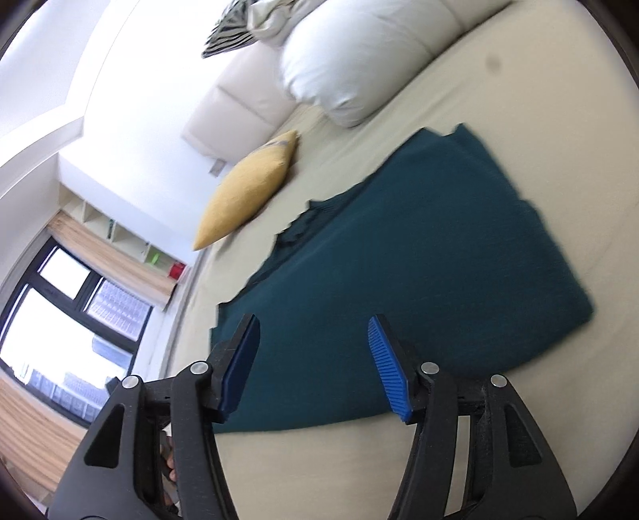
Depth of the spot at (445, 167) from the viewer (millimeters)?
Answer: Approx. 177 mm.
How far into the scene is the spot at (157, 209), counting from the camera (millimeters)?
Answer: Approx. 2058 mm.
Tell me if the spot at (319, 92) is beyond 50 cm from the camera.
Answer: No.
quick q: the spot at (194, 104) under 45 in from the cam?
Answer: No.
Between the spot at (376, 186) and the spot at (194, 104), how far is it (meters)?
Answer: Approx. 2.19 m.
